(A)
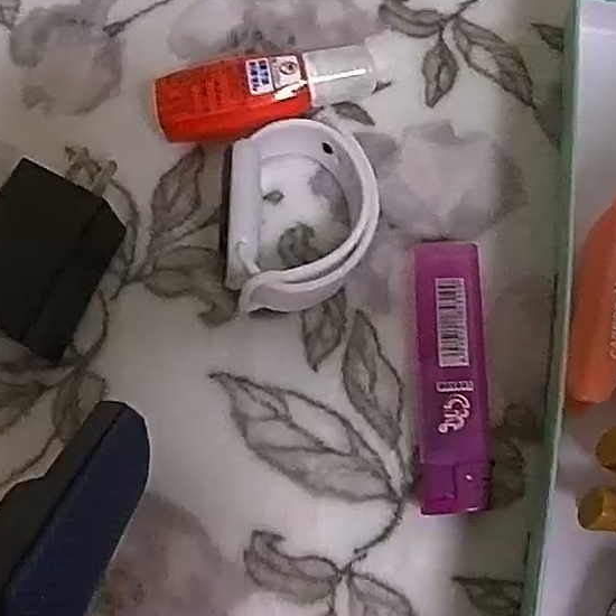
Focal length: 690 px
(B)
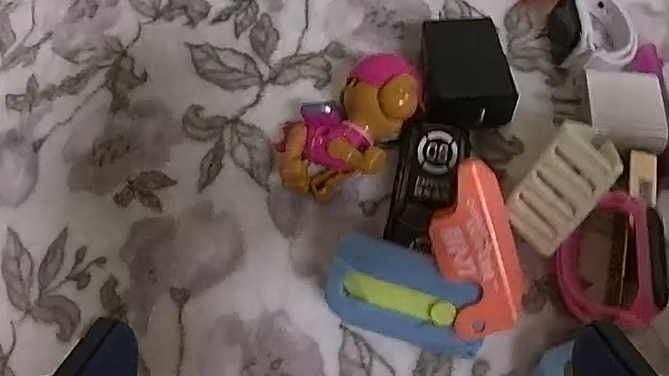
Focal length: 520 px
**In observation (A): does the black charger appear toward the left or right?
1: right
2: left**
2

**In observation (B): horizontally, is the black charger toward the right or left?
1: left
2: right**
2

